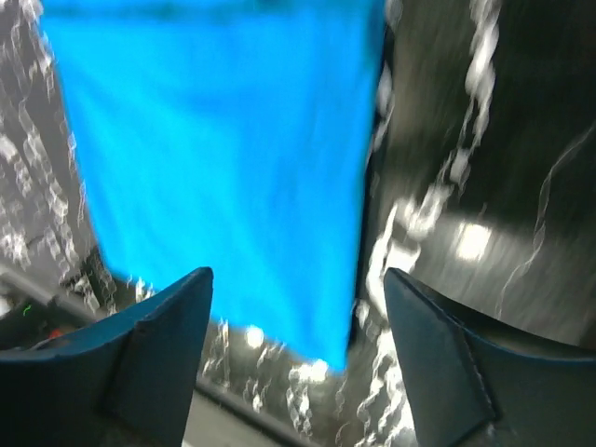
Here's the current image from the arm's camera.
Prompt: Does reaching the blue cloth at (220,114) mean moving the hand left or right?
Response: Left.

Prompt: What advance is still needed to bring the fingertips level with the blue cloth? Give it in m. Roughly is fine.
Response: 0.08 m.

